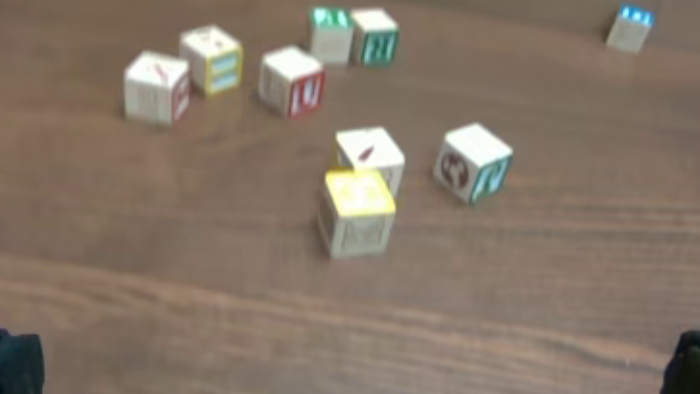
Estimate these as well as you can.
Between point (197, 188) and point (267, 33), the one closer to the camera is point (197, 188).
The distance from the camera to point (257, 337) comes out to 27.5 centimeters.
The estimated depth of point (483, 344) from the camera is 29.3 centimeters.
In this image, the depth of point (22, 228) is roughly 29.7 centimeters.
The distance from the camera to point (673, 136) is 46.9 centimeters.
Between point (673, 136) and point (145, 60), the distance is 37.9 centimeters.
The z-distance from the camera to point (145, 60) is 37.4 centimeters.
